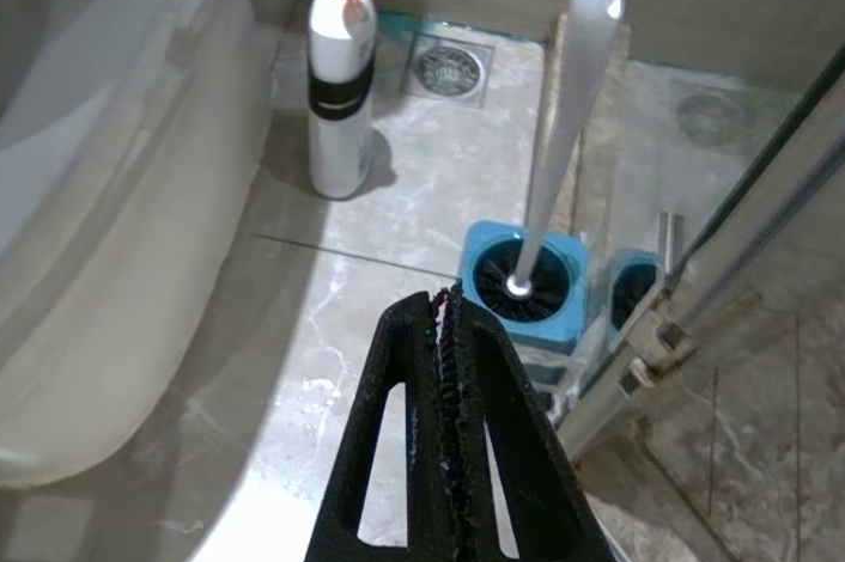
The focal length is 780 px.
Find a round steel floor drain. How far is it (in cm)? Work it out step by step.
Location: (449, 71)
Edges: (417, 64), (478, 79)
Size in the image = sqrt((478 - 417)^2 + (79 - 64)^2) = 63 px
Real size: about 7.3 cm
Depth = focal length * real size / size in the image = 780 * 7.3 / 63 = 90.4 cm
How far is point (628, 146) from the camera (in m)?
0.81
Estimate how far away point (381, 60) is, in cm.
88.2
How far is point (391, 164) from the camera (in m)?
0.83
